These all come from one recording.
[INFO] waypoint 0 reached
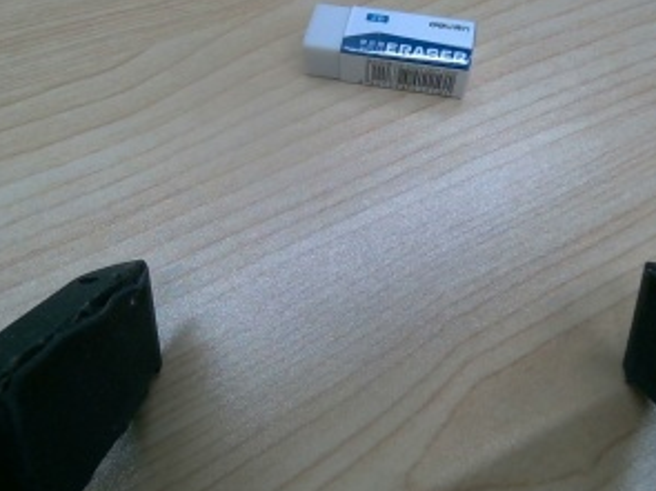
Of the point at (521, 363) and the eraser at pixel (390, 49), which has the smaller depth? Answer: The point at (521, 363).
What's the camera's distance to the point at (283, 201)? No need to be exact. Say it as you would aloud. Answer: Eleven centimetres.
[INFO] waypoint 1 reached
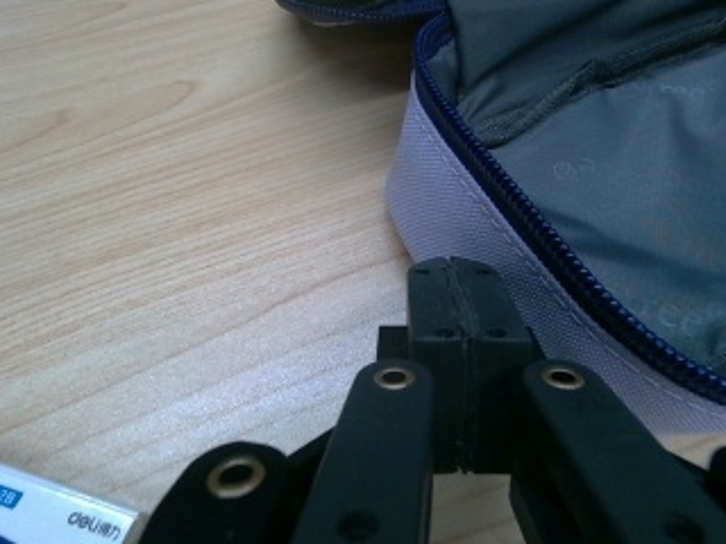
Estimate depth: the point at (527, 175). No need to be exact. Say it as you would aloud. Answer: Thirteen centimetres.
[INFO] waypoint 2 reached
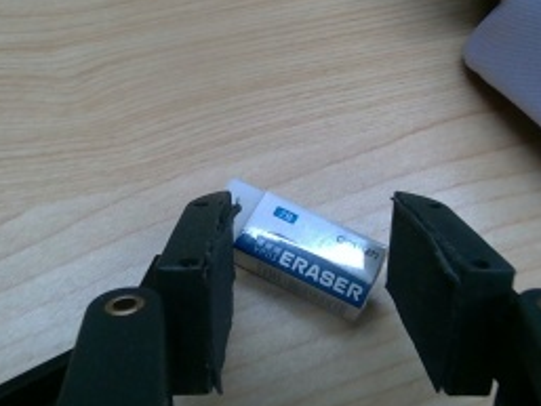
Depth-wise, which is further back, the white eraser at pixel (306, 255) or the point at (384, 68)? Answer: The point at (384, 68).
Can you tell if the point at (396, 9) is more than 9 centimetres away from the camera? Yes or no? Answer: Yes.
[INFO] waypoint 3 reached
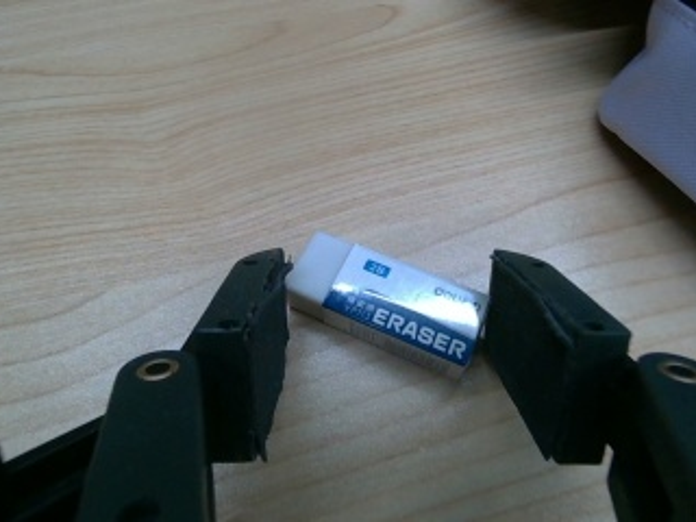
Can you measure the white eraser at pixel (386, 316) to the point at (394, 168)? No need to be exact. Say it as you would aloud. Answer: Six centimetres.
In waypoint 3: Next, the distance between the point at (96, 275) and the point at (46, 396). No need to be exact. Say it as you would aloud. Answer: Three centimetres.
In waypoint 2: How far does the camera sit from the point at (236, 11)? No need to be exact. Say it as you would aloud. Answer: Seventeen centimetres.
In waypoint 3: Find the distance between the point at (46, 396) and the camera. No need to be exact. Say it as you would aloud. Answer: Ten centimetres.
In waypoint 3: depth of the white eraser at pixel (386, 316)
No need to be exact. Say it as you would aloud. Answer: Nine centimetres.
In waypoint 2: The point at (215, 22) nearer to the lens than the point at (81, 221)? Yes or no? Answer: No.
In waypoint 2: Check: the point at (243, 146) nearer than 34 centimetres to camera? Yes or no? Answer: Yes.
